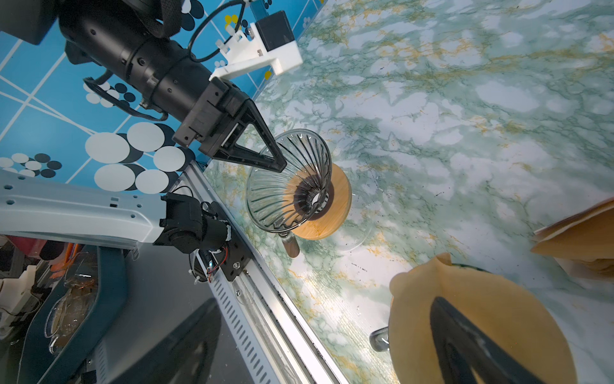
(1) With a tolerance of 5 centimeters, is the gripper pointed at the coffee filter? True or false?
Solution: false
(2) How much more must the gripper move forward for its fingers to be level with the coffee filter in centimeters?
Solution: 4.0
